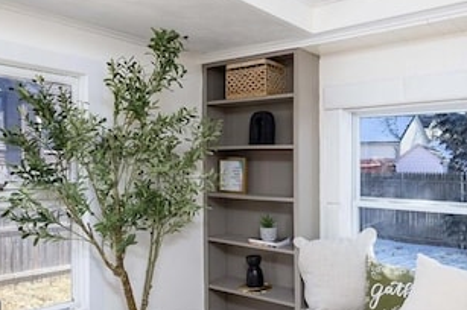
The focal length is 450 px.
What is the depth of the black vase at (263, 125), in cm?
317.0
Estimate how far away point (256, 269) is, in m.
3.148
